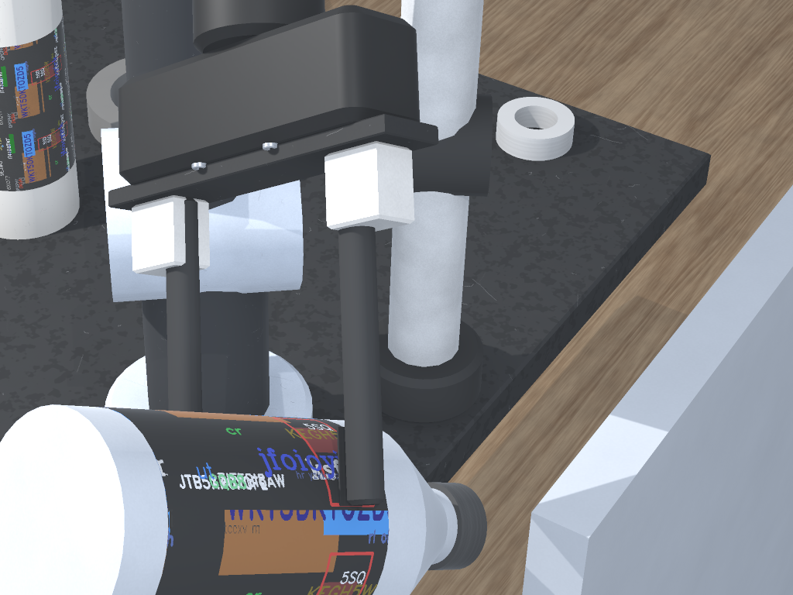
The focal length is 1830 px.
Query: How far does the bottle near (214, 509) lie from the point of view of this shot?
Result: 51.3 centimeters.
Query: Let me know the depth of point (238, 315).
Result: 99.0 centimeters.
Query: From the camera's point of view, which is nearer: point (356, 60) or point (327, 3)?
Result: Point (356, 60).
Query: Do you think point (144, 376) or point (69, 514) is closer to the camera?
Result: Point (69, 514).
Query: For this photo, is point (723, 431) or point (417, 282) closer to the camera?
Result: Point (723, 431).
